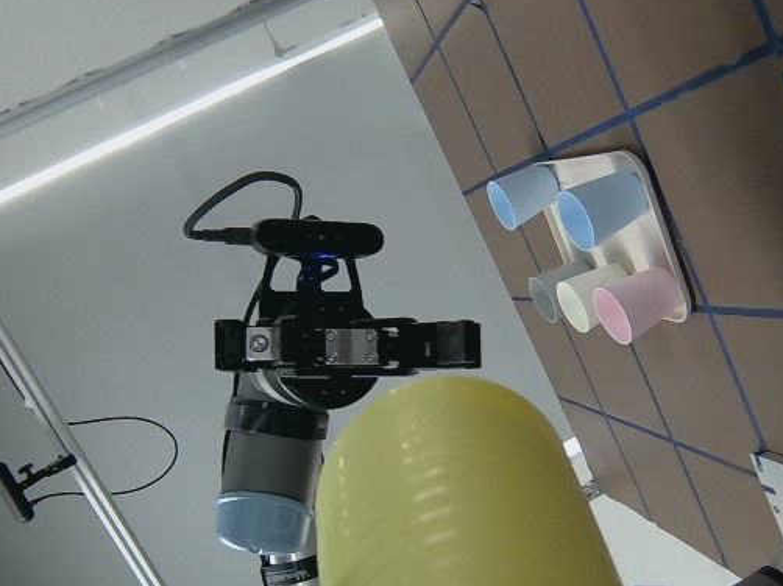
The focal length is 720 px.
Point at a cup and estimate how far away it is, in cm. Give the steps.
Position in the image: (599, 208)
Opposite edges: (565, 225), (643, 186)
Apparent span = √((643 − 565)² + (225 − 186)²) = 87 px
Real span ≈ 10.1 cm
Distance = focal length × real span / apparent span = 720 × 10.1 / 87 = 83.6 cm
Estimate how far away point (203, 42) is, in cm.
166.4
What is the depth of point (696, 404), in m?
0.99
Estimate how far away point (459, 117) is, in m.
1.29
